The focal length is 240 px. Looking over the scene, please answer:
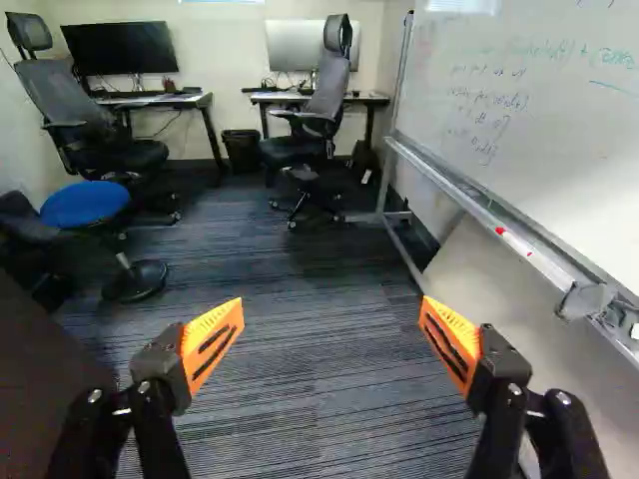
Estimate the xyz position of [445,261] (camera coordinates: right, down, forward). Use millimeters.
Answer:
(608, 63, 1230)

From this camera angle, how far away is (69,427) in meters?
0.080

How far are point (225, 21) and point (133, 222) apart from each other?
1.882m

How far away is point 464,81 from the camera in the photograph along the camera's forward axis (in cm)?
83.9

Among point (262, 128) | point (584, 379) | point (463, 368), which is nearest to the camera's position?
point (463, 368)

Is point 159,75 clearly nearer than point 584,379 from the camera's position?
No

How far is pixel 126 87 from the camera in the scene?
2216 mm

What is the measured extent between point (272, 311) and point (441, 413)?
85.7 centimetres

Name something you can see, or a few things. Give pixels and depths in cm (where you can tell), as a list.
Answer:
- whiteboard (519, 130): 65.2 cm
- bin (242, 150): 253.6 cm
- blue stool (86, 205): 96.8 cm
- dark panel (35, 389)
- tray (499, 230): 68.2 cm

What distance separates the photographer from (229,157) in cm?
255.9

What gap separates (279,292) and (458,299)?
0.923 m

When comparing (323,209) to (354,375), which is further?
(323,209)

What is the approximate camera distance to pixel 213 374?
38.95 inches

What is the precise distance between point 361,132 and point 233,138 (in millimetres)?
1423

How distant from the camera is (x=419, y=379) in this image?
989 millimetres

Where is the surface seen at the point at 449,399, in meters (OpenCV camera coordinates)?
(0.480, 0.594, 0.933)

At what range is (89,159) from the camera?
1.441 meters

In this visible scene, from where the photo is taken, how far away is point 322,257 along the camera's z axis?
61.98 inches
